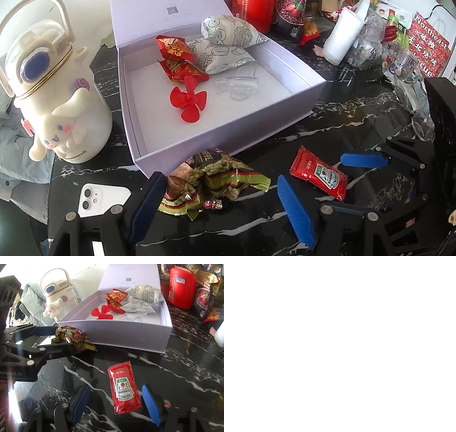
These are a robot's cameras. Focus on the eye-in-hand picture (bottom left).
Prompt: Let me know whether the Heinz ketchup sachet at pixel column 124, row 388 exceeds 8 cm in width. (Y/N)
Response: N

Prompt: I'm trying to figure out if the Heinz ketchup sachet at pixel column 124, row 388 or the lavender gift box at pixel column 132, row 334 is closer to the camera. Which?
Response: Heinz ketchup sachet

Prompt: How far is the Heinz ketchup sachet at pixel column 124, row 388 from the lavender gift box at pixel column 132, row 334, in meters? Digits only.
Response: 0.085

